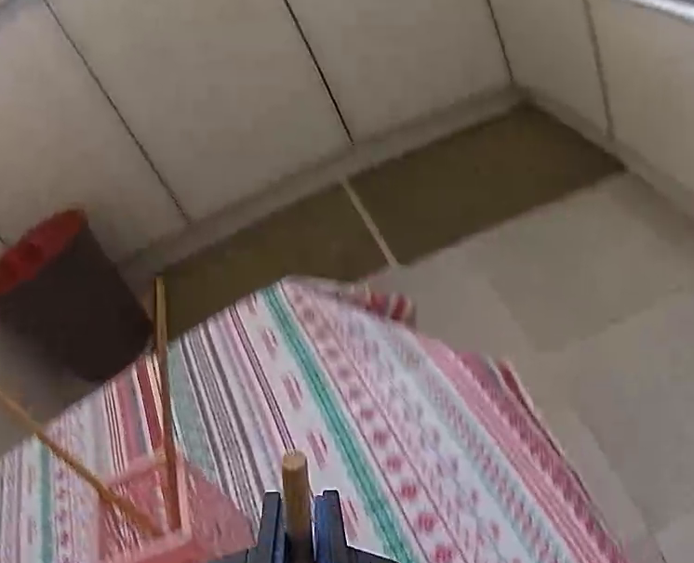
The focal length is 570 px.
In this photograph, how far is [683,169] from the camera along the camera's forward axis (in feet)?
2.506

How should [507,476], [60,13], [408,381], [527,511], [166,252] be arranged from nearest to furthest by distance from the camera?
1. [527,511]
2. [507,476]
3. [408,381]
4. [60,13]
5. [166,252]

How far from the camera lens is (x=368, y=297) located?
65.4cm

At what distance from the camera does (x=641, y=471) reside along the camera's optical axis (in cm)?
58.1

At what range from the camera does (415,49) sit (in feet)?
3.857

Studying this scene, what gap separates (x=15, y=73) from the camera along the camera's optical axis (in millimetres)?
980

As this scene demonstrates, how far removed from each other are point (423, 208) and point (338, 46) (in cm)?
38.4

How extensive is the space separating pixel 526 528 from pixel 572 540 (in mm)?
33

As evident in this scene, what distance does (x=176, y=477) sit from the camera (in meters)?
0.350

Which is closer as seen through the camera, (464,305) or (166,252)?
(464,305)

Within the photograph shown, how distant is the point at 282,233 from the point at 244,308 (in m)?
0.671

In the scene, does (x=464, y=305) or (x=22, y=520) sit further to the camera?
(x=464, y=305)

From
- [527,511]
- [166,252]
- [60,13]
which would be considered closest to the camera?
[527,511]

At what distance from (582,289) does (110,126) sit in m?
0.954

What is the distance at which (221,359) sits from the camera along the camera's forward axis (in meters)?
0.566

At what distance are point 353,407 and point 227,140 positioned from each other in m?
0.876

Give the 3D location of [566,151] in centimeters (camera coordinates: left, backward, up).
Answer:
(-45.5, -112.0, 28.1)

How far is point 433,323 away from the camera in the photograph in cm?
89.5

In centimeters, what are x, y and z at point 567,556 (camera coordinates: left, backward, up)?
(-14.0, -30.6, -16.4)

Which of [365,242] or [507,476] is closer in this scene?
[507,476]

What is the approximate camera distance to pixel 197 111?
44.91 inches

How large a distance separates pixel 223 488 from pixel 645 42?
0.790m

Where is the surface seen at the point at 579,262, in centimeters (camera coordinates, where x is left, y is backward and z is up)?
(-37.5, -87.8, 4.0)
